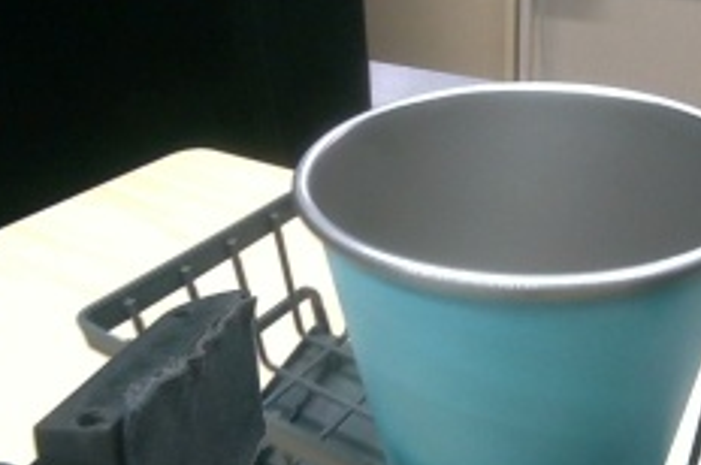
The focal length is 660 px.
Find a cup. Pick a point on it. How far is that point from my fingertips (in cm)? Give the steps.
Where the fingertips would meet: at (503, 331), depth: about 11.2 cm
Cup: at (536, 212), depth: about 17.0 cm
Ahead = object depth - fingertip depth = 17.0 - 11.2 = 5.8 cm
Right of the fingertips: about 1.3 cm
Down from the fingertips: about -2.6 cm
Distance = sqrt(ahead^2 + right^2 + down^2) = sqrt(5.8^2 + 1.3^2 + (-2.6)^2) = 6.5 cm
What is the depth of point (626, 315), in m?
0.096
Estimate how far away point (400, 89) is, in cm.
226.2
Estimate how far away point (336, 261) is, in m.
0.111
